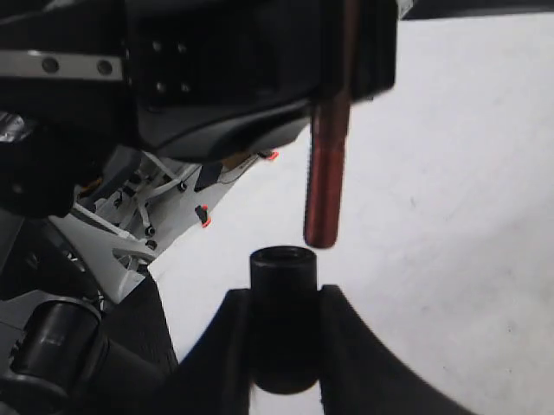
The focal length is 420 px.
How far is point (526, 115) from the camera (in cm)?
41.0
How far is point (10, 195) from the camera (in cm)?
18.1
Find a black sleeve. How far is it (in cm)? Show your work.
Location: (284, 312)
Edge pixels: (281, 246), (286, 394)
Apparent size = √((286 - 281)² + (394 - 246)²) = 148 px
True size ≈ 3.6 cm
Distance from the camera = focal length · true size / apparent size = 420 · 3.6 / 148 = 10.2 cm
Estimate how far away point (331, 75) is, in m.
0.10
